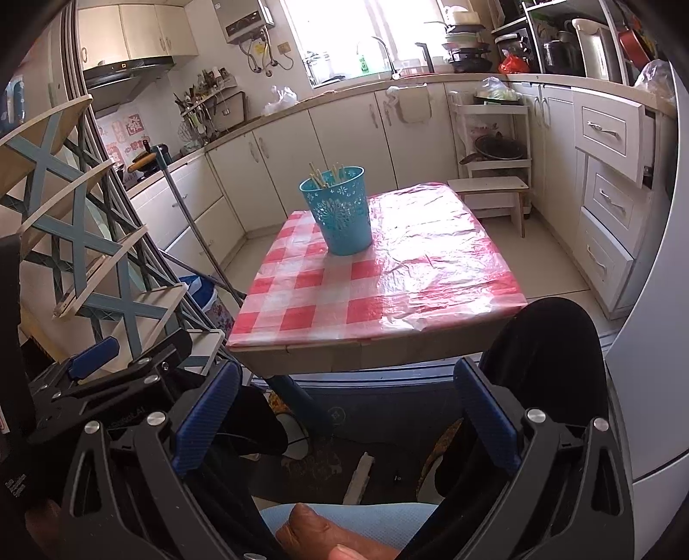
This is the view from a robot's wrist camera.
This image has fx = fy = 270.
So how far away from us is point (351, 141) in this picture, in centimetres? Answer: 131.9
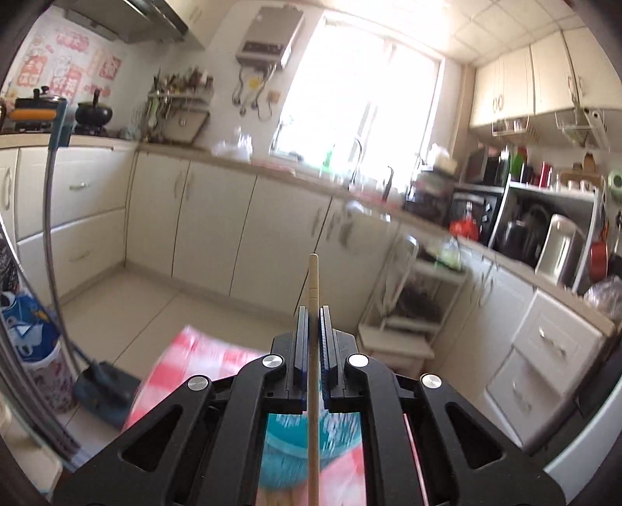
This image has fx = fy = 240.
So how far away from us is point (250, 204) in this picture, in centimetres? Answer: 113.1
